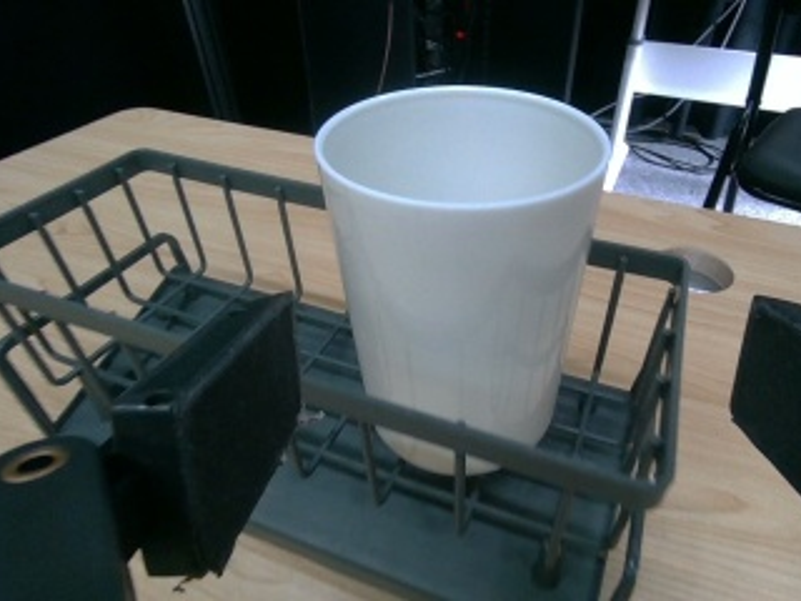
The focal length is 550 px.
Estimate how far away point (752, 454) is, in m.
0.24
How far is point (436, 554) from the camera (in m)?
0.18
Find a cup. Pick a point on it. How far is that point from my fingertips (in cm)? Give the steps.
Where the fingertips would meet: at (505, 331), depth ≈ 11.2 cm
Cup: at (464, 166), depth ≈ 17.2 cm
Ahead = object depth - fingertip depth = 17.2 - 11.2 = 6.0 cm
Right of the fingertips ≈ -0.8 cm
Down from the fingertips ≈ -4.9 cm
Distance = √(ahead² + right² + down²) = √(6.0² + (-0.8)² + (-4.9)²) = 7.8 cm
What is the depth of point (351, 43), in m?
1.36
